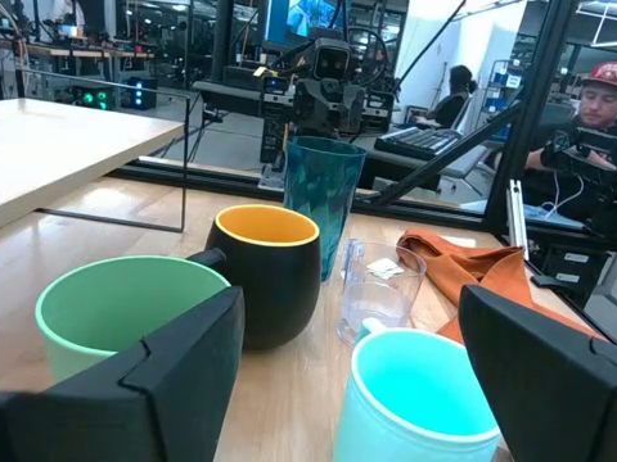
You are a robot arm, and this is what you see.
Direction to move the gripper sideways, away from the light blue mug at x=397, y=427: left.
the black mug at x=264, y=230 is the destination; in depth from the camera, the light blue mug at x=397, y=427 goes farther
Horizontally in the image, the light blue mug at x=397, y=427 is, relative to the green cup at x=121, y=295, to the right.
